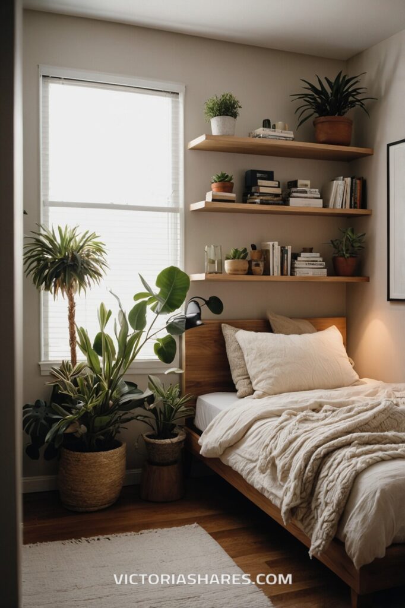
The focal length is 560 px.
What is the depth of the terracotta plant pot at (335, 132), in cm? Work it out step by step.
Endpoints: (314, 131), (352, 131)
Real size ≈ 26.8 cm
Size in the image = 352 - 314 = 38 px
Distance = focal length × real size / size in the image = 560 × 26.8 / 38 = 394.9 cm
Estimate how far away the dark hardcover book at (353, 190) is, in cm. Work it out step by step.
Endpoints: (353, 176), (353, 208)
Real size ≈ 23.2 cm
Size in the image = 208 - 176 = 32 px
Distance = focal length × real size / size in the image = 560 × 23.2 / 32 = 406.0 cm
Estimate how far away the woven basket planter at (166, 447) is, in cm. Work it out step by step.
Endpoints: (142, 438), (185, 438)
Real size ≈ 25.9 cm
Size in the image = 185 - 142 = 43 px
Distance = focal length × real size / size in the image = 560 × 25.9 / 43 = 337.3 cm
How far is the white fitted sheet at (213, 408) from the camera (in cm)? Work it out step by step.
Endpoints: (196, 427), (235, 392)
Real size ≈ 32.8 cm
Size in the image = √((235 - 196)² + (427 - 392)²) = 52 px
Distance = focal length × real size / size in the image = 560 × 32.8 / 52 = 353.2 cm
